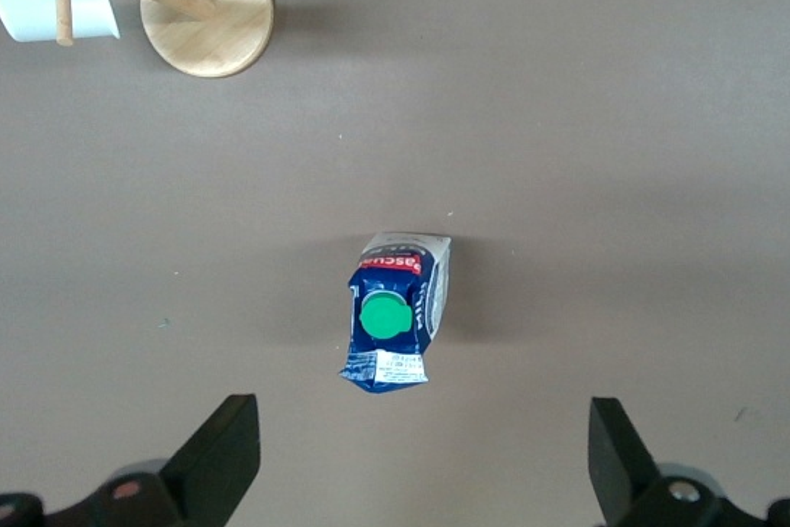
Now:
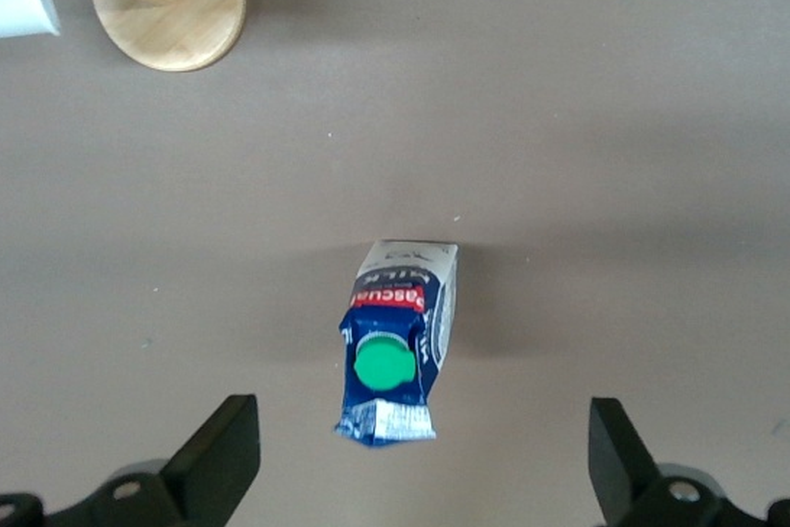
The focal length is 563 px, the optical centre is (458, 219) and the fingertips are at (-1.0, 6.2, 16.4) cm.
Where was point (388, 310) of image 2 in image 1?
[390, 272]
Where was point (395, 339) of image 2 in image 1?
[395, 295]
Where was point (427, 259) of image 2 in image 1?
[424, 242]
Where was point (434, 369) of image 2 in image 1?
[427, 338]
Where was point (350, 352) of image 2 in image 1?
[357, 305]
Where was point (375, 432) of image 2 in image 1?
[375, 377]
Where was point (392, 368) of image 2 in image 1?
[392, 320]
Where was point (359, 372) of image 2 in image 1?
[363, 323]
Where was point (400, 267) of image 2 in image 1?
[400, 244]
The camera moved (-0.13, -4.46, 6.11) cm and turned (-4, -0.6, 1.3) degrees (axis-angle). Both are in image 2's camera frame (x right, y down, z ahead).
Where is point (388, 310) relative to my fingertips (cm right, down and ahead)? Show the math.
Match in image 1: (390, 272)
Lens distortion: small
Corrected for the turn = (390, 272) rotated by (4, 0.6, -1.3) degrees = (397, 234)
Parallax in y = 234 − 310 = -76 px
Pixels from centre = 234 − 219 = 15 px
Depth = (focal length × move down − pixels from centre × move ahead) / parallax = (563 × (-4.46) − 15 × 6.11) / (-76) = (-2510.98 − 91.65) / (-76) = -2602.63 / (-76) = 34.2 cm
Right of the camera = (x − centre x) × depth / focal length = (388 − 458) × 34.2 / 563 = -4.3 cm
Down from the camera = (y − centre y) × depth / focal length = (310 − 219) × 34.2 / 563 = 5.5 cm
From the fingertips = (right, down, depth) − fingertips = (-4.3, 5.5, 34.2) − (-1.0, 6.2, 16.4) = (-3.3, -0.7, 17.8) cm
Between the fingers? no
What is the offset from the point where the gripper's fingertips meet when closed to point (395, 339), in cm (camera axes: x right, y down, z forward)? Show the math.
Match in image 1: (395, 295)
Lens distortion: small
Corrected for the turn = (395, 295) rotated by (4, 0.6, -1.3) degrees = (403, 257)
Parallax in y = 257 − 339 = -82 px
Pixels from centre = 257 − 219 = 38 px
Depth = (focal length × move down − pixels from centre × move ahead) / parallax = (563 × (-4.46) − 38 × 6.11) / (-82) = (-2510.98 − 232.18) / (-82) = -2743.16 / (-82) = 33.5 cm
Right of the camera = (x − centre x) × depth / focal length = (395 − 458) × 33.5 / 563 = -3.7 cm
Down from the camera = (y − centre y) × depth / focal length = (339 − 219) × 33.5 / 563 = 7.1 cm
From the fingertips = (right, down, depth) − fingertips = (-3.7, 7.1, 33.5) − (-1.0, 6.2, 16.4) = (-2.7, 0.9, 17.1) cm
Between the fingers? no
